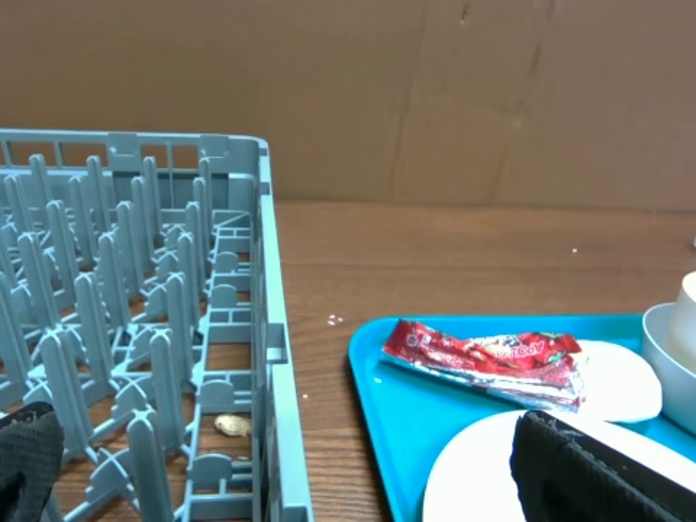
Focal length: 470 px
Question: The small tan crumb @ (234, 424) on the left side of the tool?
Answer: Yes.

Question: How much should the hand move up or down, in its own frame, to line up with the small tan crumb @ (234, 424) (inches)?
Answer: It's 5.7 inches down in the gripper's frame.

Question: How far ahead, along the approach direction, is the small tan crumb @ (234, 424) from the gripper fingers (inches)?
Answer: That'd be 5.7 inches.

